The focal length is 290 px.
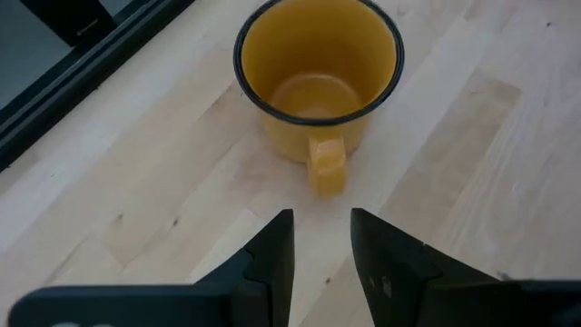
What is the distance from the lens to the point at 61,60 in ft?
4.676

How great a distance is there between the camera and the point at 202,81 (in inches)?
12.06

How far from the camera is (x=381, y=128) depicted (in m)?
0.280

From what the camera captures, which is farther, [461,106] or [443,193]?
[461,106]

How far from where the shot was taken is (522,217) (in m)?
0.246

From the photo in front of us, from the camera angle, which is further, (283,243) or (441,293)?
(283,243)

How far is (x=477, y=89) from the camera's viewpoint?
289 mm

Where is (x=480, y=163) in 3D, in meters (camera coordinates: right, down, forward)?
(0.170, -0.002, 0.264)

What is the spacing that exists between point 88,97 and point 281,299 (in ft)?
1.090

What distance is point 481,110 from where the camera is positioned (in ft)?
0.923

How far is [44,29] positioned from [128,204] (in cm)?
182.1

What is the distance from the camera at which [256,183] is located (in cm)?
26.7

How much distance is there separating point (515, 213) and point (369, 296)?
23.1cm

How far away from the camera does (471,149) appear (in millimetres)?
269

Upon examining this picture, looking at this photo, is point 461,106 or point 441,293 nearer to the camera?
point 441,293

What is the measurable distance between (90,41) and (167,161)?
1.615 meters

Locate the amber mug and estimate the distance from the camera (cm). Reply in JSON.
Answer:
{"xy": [318, 73], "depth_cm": 28.5}

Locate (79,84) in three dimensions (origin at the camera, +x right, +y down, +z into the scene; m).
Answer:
(-0.218, -0.084, 0.297)
